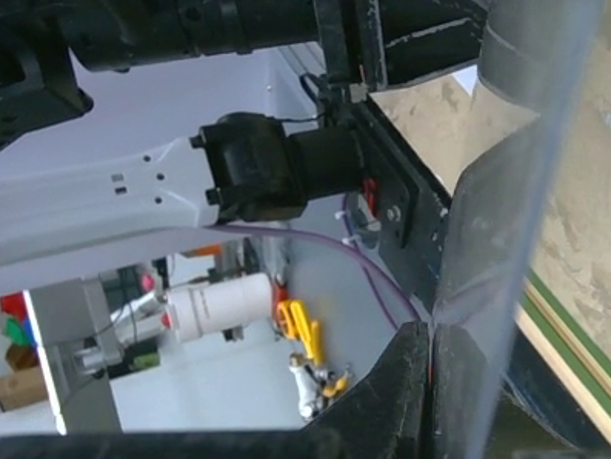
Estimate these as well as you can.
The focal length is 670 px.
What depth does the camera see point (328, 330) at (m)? 0.886
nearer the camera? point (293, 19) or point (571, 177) point (293, 19)
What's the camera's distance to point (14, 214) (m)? 0.511
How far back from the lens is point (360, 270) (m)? 0.709
